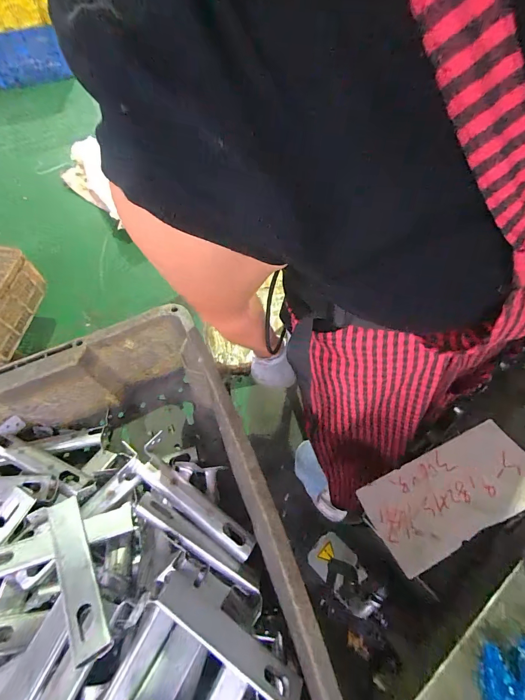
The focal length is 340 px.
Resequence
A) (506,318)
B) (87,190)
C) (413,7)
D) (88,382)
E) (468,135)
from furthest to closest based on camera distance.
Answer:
1. (87,190)
2. (88,382)
3. (506,318)
4. (468,135)
5. (413,7)

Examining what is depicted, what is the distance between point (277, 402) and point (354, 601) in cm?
75.9

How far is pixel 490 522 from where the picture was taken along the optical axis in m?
0.364

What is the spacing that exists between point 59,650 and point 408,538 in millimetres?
347

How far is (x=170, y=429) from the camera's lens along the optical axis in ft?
1.657

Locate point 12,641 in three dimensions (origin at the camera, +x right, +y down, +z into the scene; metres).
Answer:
(-0.233, 0.272, 0.313)

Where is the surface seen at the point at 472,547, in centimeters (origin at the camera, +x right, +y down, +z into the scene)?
(22.1, 20.8, 35.5)

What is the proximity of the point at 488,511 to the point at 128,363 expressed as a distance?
0.480m

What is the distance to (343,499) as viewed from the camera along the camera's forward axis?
0.588 metres

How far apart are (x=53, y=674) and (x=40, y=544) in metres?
0.116

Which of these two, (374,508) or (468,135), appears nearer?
(468,135)

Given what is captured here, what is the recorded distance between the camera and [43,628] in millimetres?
305

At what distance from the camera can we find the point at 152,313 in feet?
1.441

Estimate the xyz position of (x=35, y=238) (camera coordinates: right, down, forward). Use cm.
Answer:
(-125.2, -61.4, 185.7)

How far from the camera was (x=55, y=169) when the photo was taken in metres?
2.071

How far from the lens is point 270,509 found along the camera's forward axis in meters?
0.317

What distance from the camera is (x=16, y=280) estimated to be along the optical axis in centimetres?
113.4

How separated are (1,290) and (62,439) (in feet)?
2.957

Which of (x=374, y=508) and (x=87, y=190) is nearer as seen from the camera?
(x=374, y=508)

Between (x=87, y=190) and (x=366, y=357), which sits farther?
(x=87, y=190)

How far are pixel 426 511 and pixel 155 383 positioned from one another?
1.343 feet

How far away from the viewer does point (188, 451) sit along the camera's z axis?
0.473 meters

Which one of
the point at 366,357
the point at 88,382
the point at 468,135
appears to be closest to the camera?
the point at 468,135
